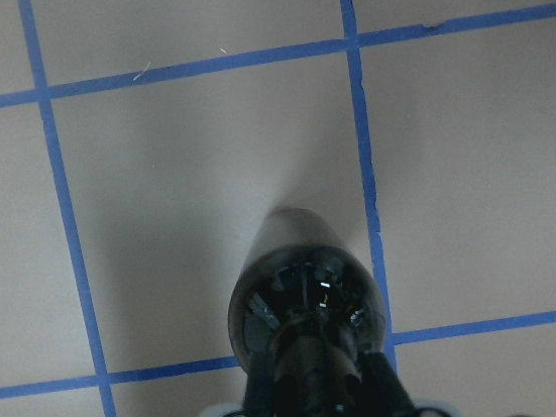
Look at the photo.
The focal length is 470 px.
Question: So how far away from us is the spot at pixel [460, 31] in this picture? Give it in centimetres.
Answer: About 34.7 cm from the camera.

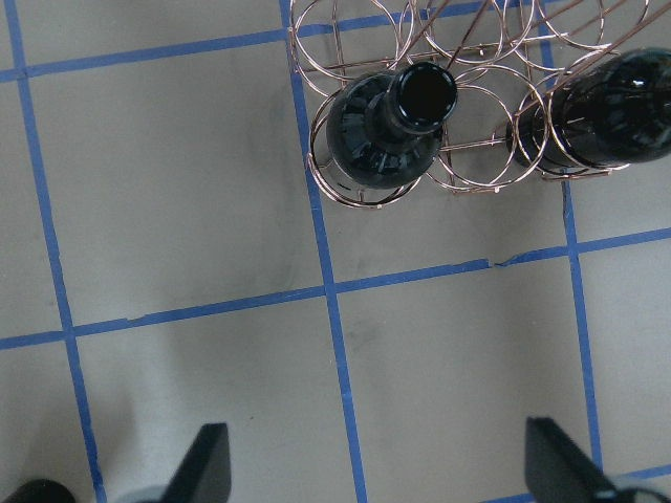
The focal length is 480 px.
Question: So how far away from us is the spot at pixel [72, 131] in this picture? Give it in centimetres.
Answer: About 43.7 cm from the camera.

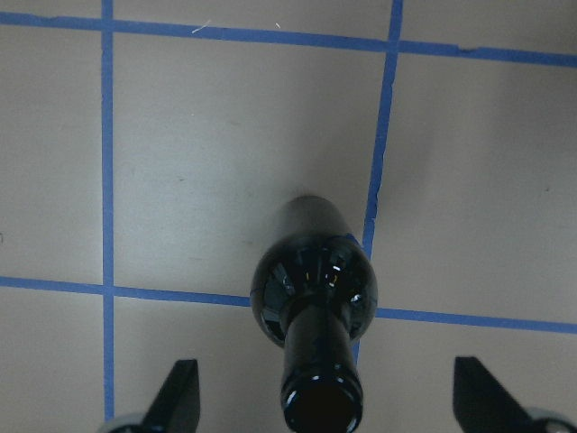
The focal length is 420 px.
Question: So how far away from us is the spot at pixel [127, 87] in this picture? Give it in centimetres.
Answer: About 36.2 cm from the camera.

